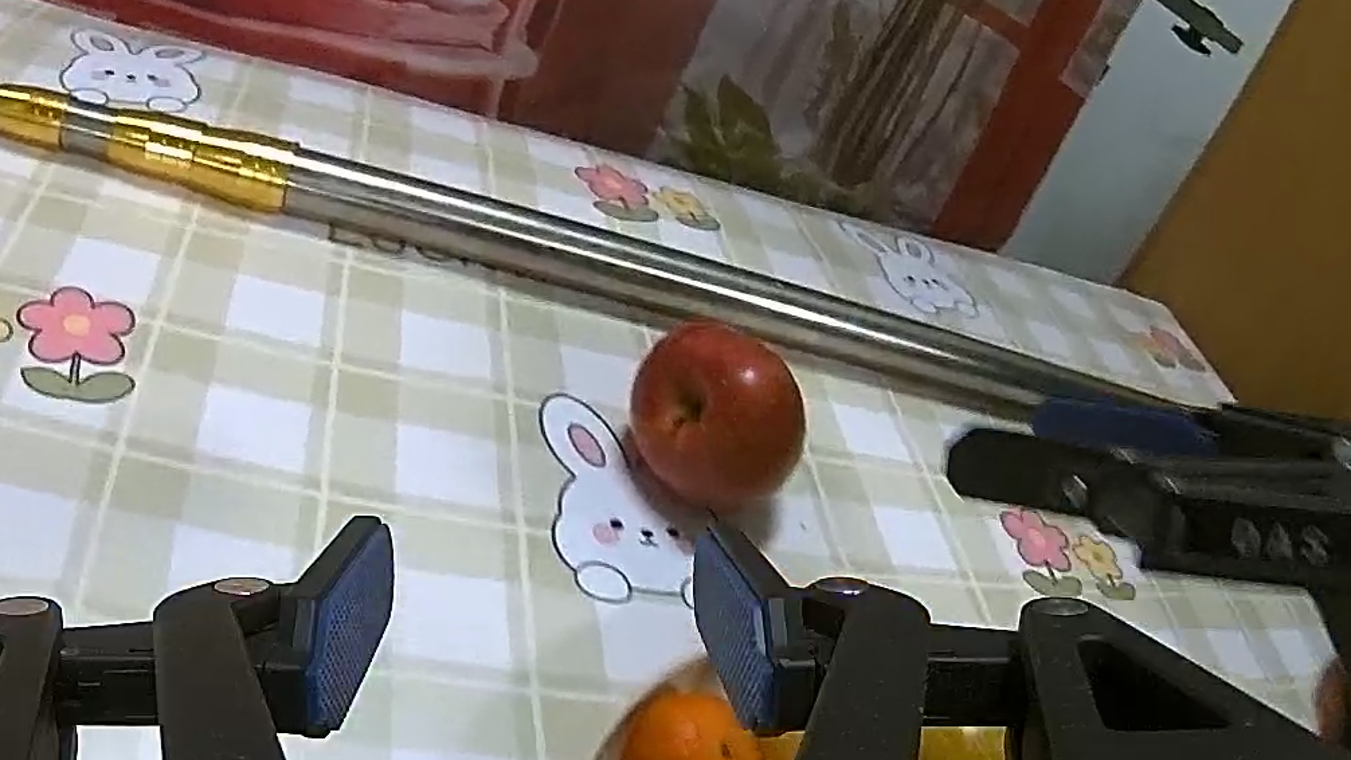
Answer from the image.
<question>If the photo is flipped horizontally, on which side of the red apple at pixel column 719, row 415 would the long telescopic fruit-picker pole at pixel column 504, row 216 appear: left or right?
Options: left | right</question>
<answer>right</answer>
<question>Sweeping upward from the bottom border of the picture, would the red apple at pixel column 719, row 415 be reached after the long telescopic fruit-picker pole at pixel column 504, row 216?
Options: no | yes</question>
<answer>no</answer>
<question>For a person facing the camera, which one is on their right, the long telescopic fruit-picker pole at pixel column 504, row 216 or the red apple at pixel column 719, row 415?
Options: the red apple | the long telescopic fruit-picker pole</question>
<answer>the long telescopic fruit-picker pole</answer>
